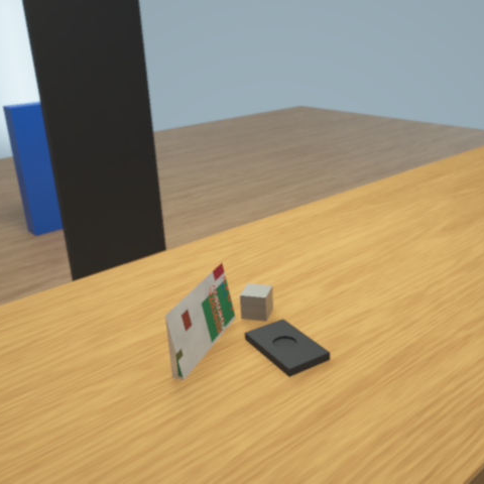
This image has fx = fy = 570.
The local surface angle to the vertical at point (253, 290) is 89 degrees.
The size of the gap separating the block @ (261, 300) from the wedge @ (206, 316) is 7 millimetres.
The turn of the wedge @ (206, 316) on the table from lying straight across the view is 67 degrees.
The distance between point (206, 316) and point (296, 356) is 106 millimetres.
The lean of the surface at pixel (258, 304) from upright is 0 degrees.
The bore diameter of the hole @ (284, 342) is 25 millimetres.
